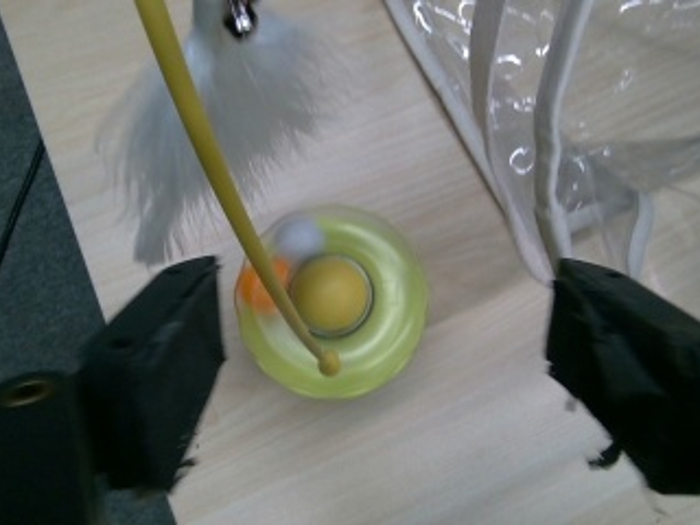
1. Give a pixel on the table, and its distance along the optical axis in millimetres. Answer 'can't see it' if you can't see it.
449,438, 254 mm
